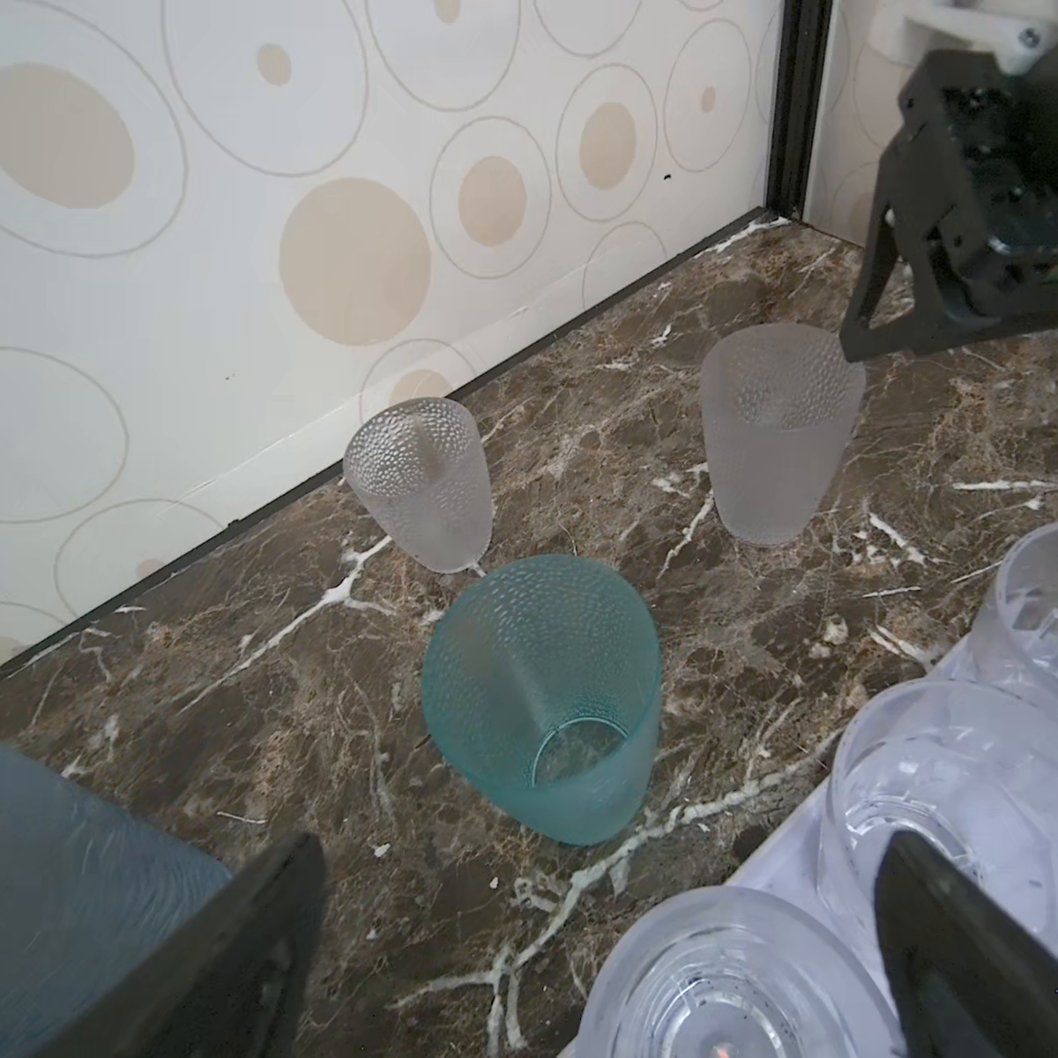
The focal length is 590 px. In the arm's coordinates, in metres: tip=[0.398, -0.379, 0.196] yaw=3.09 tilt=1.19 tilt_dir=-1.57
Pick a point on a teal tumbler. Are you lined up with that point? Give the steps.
Teal tumbler: at (579, 718)
Where the gripper would land if it went straight down: (637, 962)
Error right in the picture ~ -0.030 m
Error up in the picture ~ 0.107 m
Picture right, in the arm's axes = (cos(yaw), sin(yaw)) = (cos(3.09), sin(3.09)) = (-0.999, 0.052)
Picture up, in the arm's axes = (-sin(yaw), cos(yaw)) = (-0.052, -0.999)
Move = error right * picture right + error up * picture up = -0.030 * (-0.999, 0.052) + 0.107 * (-0.052, -0.999) = (0.024, -0.108) m
Goal = tip + move = (0.398, -0.379) + (0.024, -0.108) = (0.422, -0.487) m
Distance to move = sqrt(0.024**2 + (-0.108)**2) = 0.111 m
Lined up (within 0.02 m)? 0.111 >= 0.02, so no
